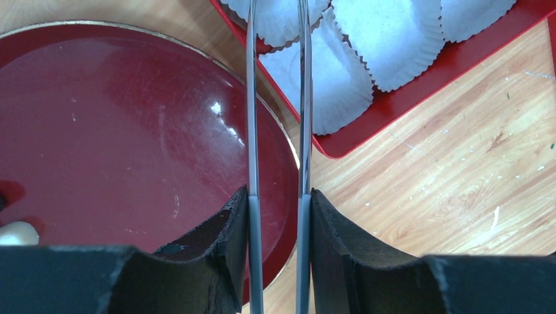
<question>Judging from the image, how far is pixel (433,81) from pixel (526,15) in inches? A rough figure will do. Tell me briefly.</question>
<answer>In the real scene, pixel (433,81) and pixel (526,15) are separated by 3in, point to point.</answer>
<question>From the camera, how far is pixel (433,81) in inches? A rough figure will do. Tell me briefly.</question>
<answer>Pixel (433,81) appears at a camera distance of 8in.</answer>
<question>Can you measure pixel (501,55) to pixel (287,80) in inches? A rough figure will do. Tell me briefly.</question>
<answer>The actual distance between pixel (501,55) and pixel (287,80) is close to 8in.</answer>
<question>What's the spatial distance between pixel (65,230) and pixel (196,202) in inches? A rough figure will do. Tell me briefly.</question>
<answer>distance from pixel (65,230) to pixel (196,202) is roughly 5in</answer>
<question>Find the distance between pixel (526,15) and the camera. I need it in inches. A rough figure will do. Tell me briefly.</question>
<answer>The depth of pixel (526,15) is 8in.</answer>
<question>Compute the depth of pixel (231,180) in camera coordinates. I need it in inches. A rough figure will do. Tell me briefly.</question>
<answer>Pixel (231,180) lies at roughly 10in from the camera.</answer>
